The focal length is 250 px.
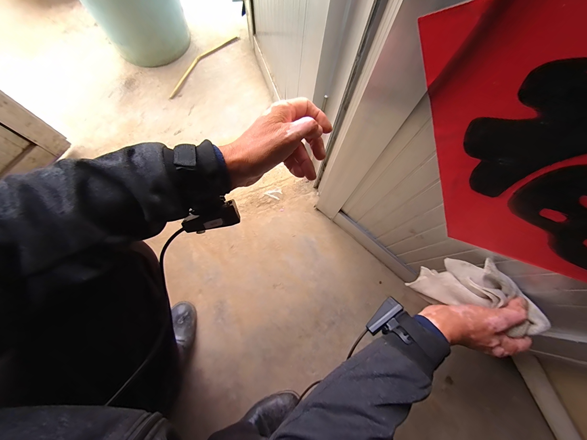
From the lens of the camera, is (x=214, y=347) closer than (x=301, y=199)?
Yes

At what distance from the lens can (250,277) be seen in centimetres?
67.5

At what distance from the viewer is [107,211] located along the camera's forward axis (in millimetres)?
234

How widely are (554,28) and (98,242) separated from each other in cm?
40.4

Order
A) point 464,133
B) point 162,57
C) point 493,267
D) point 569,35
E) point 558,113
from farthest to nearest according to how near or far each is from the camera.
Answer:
point 162,57
point 493,267
point 464,133
point 558,113
point 569,35

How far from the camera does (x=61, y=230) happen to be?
0.216 m

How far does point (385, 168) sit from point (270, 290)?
43.8 centimetres

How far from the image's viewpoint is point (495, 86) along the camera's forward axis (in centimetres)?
22.0

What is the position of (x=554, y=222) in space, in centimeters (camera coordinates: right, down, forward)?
(29.1, 0.2, 27.5)

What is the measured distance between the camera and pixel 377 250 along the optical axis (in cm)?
70.0

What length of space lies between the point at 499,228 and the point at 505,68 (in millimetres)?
222

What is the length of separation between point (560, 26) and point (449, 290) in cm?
34.6

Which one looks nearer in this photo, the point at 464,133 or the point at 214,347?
the point at 464,133

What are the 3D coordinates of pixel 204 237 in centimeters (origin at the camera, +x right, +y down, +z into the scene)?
(-25.2, 4.9, 70.0)

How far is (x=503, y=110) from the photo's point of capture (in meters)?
0.229

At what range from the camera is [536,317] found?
1.186 ft

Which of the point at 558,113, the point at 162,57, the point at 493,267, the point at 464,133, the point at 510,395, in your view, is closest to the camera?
the point at 558,113

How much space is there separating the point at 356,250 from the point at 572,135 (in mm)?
521

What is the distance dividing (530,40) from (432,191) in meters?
0.209

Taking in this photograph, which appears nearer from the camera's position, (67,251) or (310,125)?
(67,251)

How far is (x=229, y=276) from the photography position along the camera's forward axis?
672mm

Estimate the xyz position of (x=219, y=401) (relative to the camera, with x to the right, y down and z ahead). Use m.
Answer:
(-0.176, 0.435, 0.591)

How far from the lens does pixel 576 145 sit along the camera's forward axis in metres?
0.213
